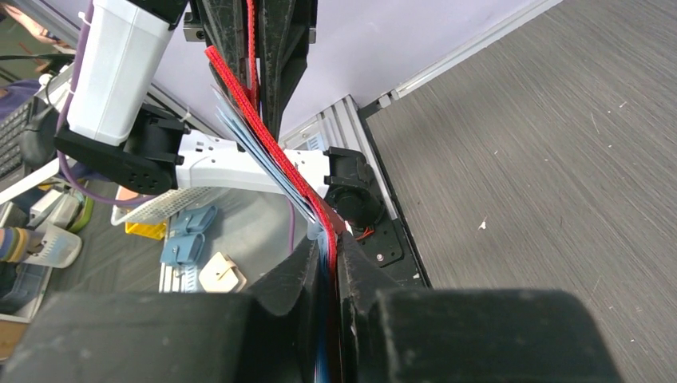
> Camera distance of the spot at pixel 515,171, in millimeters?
498 millimeters
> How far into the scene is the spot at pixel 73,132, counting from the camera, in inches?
14 inches
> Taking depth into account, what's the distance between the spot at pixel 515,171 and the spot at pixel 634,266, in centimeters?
18 centimeters
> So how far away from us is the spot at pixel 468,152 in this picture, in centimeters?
55 centimeters
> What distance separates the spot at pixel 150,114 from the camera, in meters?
0.42 meters
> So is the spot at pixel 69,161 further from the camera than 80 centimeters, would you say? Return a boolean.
false
